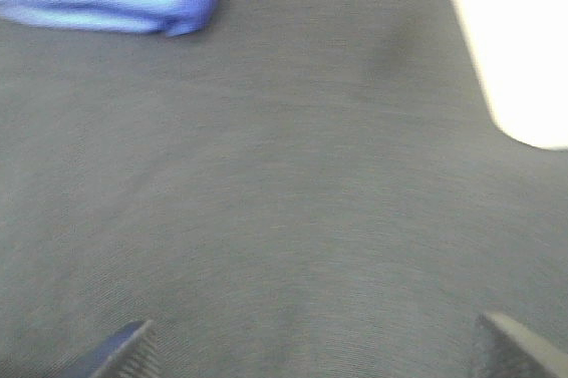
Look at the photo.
Determine the left-right offset of the towel at (173,17) from the fingertips. A rough figure will do. Tell me briefly.
About 11 cm left.
From the tips of the fingers, how far forward along the approach axis is the towel at (173,17)? A rough figure will do. Tell me briefly.
Approximately 38 cm.
